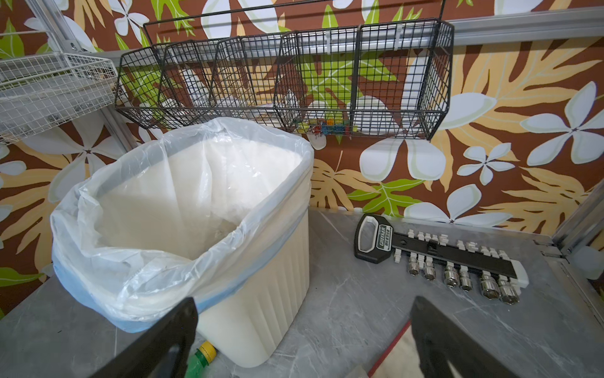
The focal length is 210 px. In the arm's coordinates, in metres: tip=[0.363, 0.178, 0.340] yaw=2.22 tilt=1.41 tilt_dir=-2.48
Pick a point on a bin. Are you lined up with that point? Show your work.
Bin: at (261, 294)
Spot straight below the gripper: below the picture
Error right in the picture ≈ -0.060 m
Error up in the picture ≈ 0.087 m
Picture right, in the arm's axes = (cos(yaw), sin(yaw)) = (cos(2.22), sin(2.22)) = (-0.605, 0.797)
Picture up, in the arm's axes = (-sin(yaw), cos(yaw)) = (-0.797, -0.605)
Move = error right × picture right + error up × picture up = -0.060 × (-0.605, 0.797) + 0.087 × (-0.797, -0.605) = (-0.033, -0.100) m
Target = tip + move = (0.363, 0.178) + (-0.033, -0.100) = (0.330, 0.078) m
Length of the move = √((-0.033)² + (-0.100)²) = 0.105 m
Lined up (within 0.02 m)? 0.105 ≥ 0.02, so no
